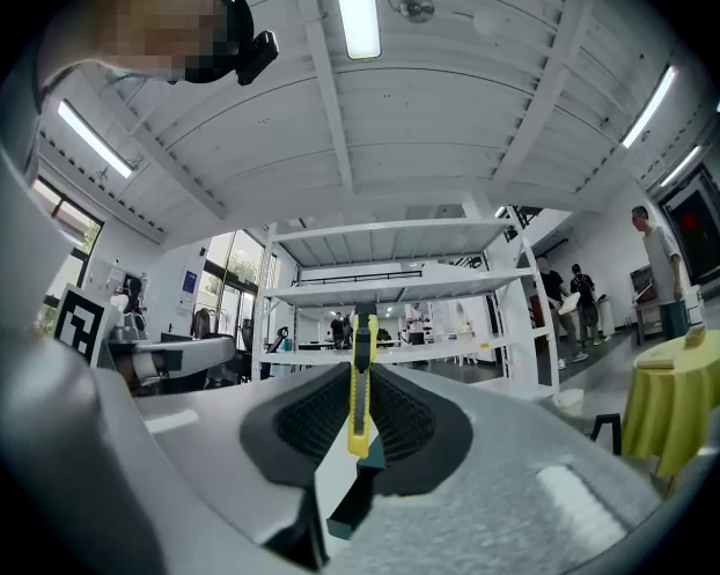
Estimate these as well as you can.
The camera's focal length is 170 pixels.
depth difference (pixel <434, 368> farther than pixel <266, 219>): 5.1 feet
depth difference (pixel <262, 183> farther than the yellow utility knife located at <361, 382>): 5.2 feet
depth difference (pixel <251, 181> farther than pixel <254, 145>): 1.3 feet
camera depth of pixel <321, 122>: 3.7 feet
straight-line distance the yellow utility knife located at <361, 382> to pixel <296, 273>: 5.5 feet
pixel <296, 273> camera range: 5.4 feet
